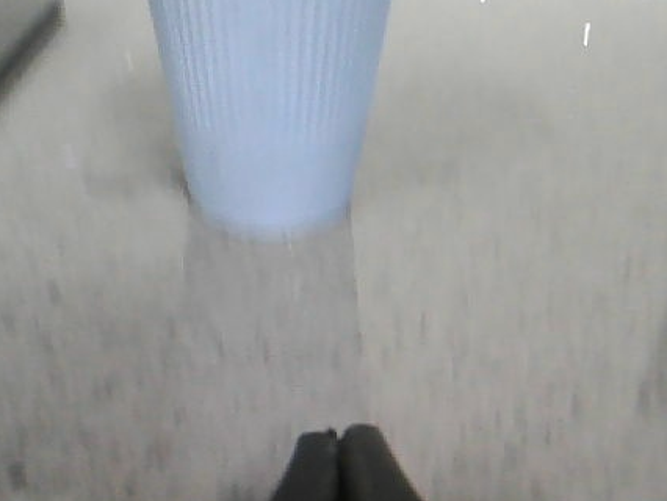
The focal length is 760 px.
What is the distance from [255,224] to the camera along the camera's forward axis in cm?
24.7

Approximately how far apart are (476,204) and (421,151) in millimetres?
45

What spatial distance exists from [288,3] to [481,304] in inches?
3.96

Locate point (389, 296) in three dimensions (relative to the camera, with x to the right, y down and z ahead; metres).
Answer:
(0.017, 0.014, 0.227)

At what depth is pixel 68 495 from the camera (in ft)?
0.53

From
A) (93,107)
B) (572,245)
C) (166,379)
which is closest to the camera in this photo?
(166,379)

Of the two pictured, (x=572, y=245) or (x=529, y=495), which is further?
(x=572, y=245)

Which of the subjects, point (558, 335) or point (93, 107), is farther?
point (93, 107)

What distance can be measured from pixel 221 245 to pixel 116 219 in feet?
0.12

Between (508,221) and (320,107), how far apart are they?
88mm

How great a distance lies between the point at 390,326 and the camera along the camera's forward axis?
215mm

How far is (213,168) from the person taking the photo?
0.24m

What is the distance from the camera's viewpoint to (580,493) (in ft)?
0.56

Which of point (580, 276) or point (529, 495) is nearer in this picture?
point (529, 495)

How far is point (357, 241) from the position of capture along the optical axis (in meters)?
0.25

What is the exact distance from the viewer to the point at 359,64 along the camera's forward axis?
22.1 cm

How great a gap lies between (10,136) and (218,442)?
0.18m

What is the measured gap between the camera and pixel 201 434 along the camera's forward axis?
0.581 feet

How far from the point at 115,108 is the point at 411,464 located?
8.63 inches

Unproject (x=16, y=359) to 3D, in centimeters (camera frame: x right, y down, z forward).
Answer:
(-8.0, 2.7, 19.4)

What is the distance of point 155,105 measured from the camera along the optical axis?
0.34 m

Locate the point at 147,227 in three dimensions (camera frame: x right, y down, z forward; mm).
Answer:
(-60, -7, 250)

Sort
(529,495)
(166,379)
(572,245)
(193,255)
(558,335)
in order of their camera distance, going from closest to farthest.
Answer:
(529,495) → (166,379) → (558,335) → (193,255) → (572,245)
